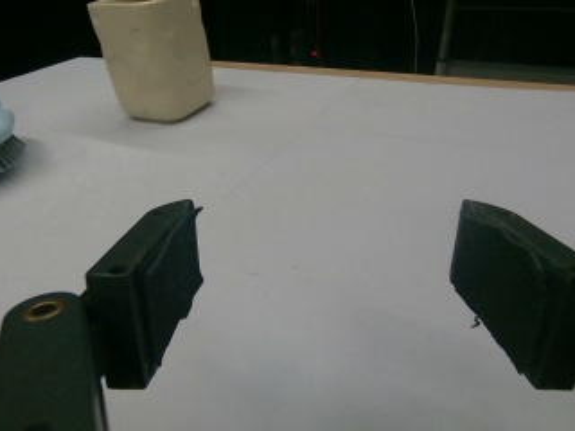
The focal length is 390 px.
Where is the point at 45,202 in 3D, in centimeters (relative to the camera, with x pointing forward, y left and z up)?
(28.2, 17.3, 1.0)

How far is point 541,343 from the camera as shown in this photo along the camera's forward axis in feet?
0.23

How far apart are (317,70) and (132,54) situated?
275 millimetres

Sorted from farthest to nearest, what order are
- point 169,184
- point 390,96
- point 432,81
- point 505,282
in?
1. point 432,81
2. point 390,96
3. point 169,184
4. point 505,282

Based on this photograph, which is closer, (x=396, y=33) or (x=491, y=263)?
(x=491, y=263)

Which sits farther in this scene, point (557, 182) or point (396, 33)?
point (396, 33)

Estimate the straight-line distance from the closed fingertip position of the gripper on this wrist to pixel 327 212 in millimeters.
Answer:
132

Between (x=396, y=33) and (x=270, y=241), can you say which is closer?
(x=270, y=241)

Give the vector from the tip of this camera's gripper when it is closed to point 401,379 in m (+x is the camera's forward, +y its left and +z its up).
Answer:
(0.037, -0.033, -0.057)

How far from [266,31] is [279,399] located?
1832 mm

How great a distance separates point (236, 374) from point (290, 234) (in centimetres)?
9.2

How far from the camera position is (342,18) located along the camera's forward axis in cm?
172.1

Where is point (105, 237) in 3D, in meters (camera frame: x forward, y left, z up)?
(0.240, 0.111, -0.014)

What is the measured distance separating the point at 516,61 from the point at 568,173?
4.832 ft

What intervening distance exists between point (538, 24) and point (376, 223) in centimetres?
155.6

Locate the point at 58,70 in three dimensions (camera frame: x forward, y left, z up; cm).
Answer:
(61.1, 35.7, 22.6)

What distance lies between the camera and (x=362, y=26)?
1674mm

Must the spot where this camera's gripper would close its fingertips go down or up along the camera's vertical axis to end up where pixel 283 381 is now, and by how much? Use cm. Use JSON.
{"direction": "down", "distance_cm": 5.9}

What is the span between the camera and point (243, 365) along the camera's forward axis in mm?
160

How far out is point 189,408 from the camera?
14.7 centimetres

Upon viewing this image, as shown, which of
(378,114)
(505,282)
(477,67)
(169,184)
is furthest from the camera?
(477,67)

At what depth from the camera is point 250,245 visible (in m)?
0.22

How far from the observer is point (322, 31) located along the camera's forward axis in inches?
71.57

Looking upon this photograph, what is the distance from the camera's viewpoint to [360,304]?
0.595 ft

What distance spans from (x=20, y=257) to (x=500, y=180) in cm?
30.4

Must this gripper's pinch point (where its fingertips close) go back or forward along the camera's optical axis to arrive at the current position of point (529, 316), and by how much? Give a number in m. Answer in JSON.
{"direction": "back", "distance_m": 0.040}

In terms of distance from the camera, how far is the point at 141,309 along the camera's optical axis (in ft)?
0.23
